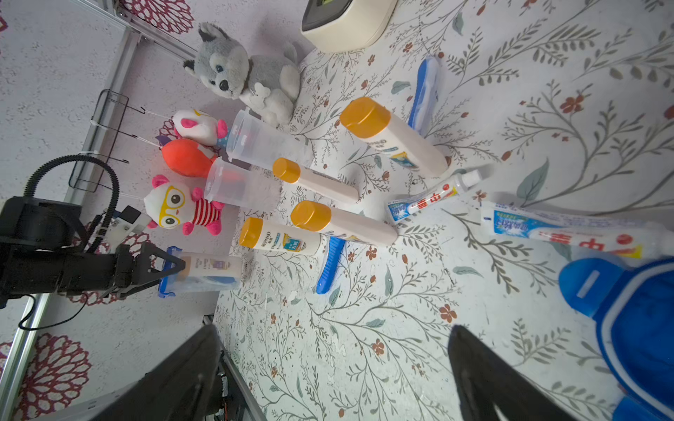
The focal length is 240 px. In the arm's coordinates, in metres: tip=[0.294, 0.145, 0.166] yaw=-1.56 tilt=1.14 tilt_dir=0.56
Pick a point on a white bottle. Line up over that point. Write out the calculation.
White bottle: at (368, 120)
Going straight down, the gripper lands at: (484, 331)
Gap right in the image ≈ -0.007 m
Gap up in the image ≈ 0.135 m
Image right, in the arm's axes = (cos(yaw), sin(yaw)) = (cos(-1.56), sin(-1.56)) = (0.011, -1.000)
Image up, in the arm's axes = (-sin(yaw), cos(yaw)) = (1.000, 0.011)
Move = gap right × image right + gap up × image up = -0.007 × (0.011, -1.000) + 0.135 × (1.000, 0.011) = (0.135, 0.008) m
Target = tip + move = (0.294, 0.145) + (0.135, 0.008) = (0.429, 0.153) m
Distance to move = √(0.135² + 0.008²) = 0.135 m
Lined up before moving (within 0.02 m)? 0.135 ≥ 0.02, so no
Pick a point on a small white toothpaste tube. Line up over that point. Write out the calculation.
Small white toothpaste tube: at (455, 186)
Going straight down, the gripper lands at: (484, 331)
Gap right in the image ≈ 0.008 m (measured parallel to the ground, though from here the point appears left of the landing spot)
Gap up in the image ≈ 0.113 m
Image right, in the arm's axes = (cos(yaw), sin(yaw)) = (cos(-1.56), sin(-1.56)) = (0.011, -1.000)
Image up, in the arm's axes = (-sin(yaw), cos(yaw)) = (1.000, 0.011)
Move = gap right × image right + gap up × image up = 0.008 × (0.011, -1.000) + 0.113 × (1.000, 0.011) = (0.113, -0.007) m
Target = tip + move = (0.294, 0.145) + (0.113, -0.007) = (0.407, 0.138) m
Distance to move = √(0.113² + (-0.007)²) = 0.113 m
Lined up before moving (within 0.02 m)? 0.113 ≥ 0.02, so no
